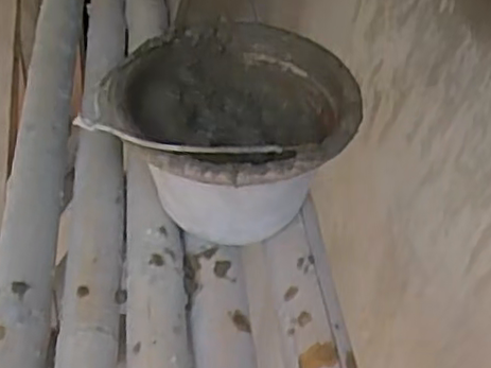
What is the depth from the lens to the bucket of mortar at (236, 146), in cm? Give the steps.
Edge pixels: (131, 53), (296, 215)
Actual size across the view ≈ 25.6 cm
Size in the image = √((296 − 131)² + (215 − 53)²) = 231 px
Focal length ≈ 700 px
Depth = focal length × actual size ÷ size in the image = 700 × 25.6 ÷ 231 = 77.6 cm
